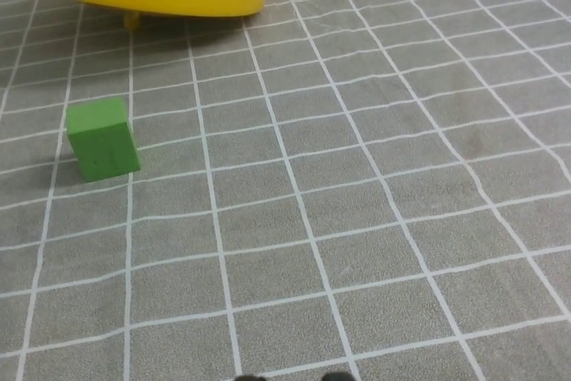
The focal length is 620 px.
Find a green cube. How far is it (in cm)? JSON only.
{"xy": [102, 147], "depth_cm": 38.3}
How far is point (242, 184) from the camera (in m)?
0.376
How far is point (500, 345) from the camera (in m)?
0.267
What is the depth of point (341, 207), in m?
0.348
